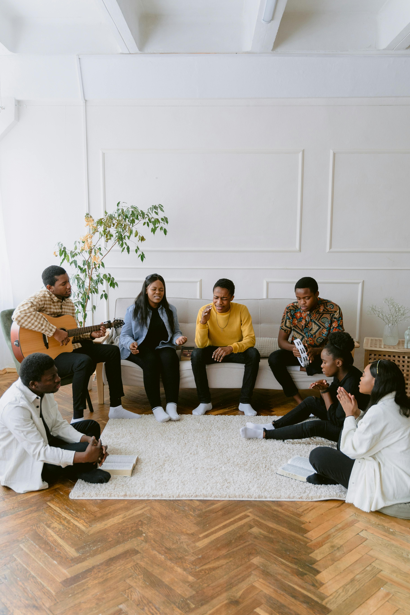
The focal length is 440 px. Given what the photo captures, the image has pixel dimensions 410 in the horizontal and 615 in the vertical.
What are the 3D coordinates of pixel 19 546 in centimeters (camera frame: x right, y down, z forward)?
(-77, 100, 184)

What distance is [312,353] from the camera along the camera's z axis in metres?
3.23

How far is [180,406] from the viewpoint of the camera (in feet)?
11.4

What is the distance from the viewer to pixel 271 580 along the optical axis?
1633 mm

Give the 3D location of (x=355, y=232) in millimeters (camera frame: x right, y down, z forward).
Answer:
(1418, -703, 4089)

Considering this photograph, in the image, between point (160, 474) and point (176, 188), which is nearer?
point (160, 474)

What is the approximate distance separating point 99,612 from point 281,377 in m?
2.06

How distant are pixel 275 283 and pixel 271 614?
2980 mm

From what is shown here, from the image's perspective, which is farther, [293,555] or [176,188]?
[176,188]

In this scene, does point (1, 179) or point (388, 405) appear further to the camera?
point (1, 179)

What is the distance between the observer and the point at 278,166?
4.02 metres

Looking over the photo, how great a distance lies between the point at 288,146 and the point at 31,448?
3281 mm

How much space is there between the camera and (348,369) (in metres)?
2.53

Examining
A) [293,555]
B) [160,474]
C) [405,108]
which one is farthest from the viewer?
[405,108]

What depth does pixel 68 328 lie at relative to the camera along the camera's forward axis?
3179 mm

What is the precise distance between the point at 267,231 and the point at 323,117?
1131 millimetres

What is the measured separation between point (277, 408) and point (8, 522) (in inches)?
80.2

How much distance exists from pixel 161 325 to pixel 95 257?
30.9 inches

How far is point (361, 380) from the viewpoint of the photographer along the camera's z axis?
2084 millimetres

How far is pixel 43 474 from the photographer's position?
7.57 feet

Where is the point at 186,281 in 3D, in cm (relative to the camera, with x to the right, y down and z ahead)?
(-18, -25, 415)

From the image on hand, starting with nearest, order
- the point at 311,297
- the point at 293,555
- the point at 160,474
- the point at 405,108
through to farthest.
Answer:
the point at 293,555 → the point at 160,474 → the point at 311,297 → the point at 405,108

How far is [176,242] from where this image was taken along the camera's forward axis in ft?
13.5
